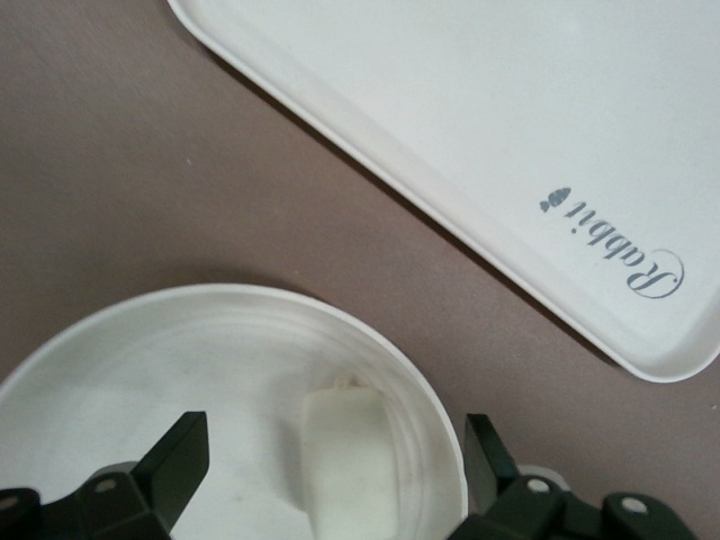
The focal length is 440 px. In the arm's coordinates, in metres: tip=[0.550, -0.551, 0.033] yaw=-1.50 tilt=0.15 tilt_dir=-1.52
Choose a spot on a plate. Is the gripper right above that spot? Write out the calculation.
Plate: pixel (239, 353)
Going straight down, the gripper lands at: (333, 427)
Offset right in the image ≈ -0.038 m
Offset up in the image ≈ 0.029 m
Image right, in the arm's axes = (cos(yaw), sin(yaw)) = (cos(-1.50), sin(-1.50)) = (0.071, -0.997)
Image up, in the arm's axes = (-sin(yaw), cos(yaw)) = (0.997, 0.071)
Move = offset right · image right + offset up · image up = -0.038 · (0.071, -0.997) + 0.029 · (0.997, 0.071) = (0.026, 0.040) m
Goal = tip + move = (0.550, -0.551) + (0.026, 0.040) = (0.576, -0.511) m
Length of the move = √(0.026² + 0.040²) = 0.048 m
Lined up (within 0.02 m)? 0.048 ≥ 0.02, so no
